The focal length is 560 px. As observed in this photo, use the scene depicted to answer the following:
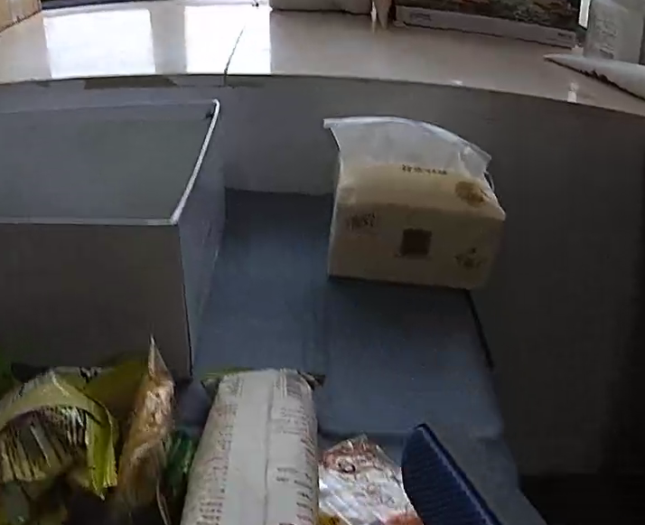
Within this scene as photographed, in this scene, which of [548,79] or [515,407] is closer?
[548,79]

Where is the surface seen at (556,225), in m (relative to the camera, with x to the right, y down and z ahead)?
(0.269, -0.041, 0.592)

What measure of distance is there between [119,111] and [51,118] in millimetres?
66

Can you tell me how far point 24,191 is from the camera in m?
0.479

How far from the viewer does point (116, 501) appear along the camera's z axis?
221 mm

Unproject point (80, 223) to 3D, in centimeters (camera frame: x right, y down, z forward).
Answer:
(-12.9, -2.2, 27.9)

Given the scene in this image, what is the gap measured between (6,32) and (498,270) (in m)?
0.797

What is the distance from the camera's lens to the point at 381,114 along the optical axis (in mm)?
523

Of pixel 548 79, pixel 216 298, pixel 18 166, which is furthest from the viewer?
pixel 548 79

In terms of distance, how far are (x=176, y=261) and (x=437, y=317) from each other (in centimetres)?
22.0

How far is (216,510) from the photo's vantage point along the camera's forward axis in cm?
20.3

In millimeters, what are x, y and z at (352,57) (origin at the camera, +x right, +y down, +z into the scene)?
(41, -219, 575)

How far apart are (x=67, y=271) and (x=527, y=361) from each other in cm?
60.4

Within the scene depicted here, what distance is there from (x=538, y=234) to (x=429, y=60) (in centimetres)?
22.4

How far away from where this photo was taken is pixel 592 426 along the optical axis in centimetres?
79.3

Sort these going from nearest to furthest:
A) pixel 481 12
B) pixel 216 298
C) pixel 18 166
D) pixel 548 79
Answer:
pixel 216 298, pixel 18 166, pixel 548 79, pixel 481 12

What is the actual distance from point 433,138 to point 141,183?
10.23 inches

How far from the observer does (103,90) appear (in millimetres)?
497

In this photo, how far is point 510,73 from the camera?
1.903 feet

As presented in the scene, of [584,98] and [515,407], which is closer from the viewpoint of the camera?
[584,98]

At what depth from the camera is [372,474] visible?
0.284m

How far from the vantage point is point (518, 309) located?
25.87 inches

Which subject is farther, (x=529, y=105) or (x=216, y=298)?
(x=529, y=105)
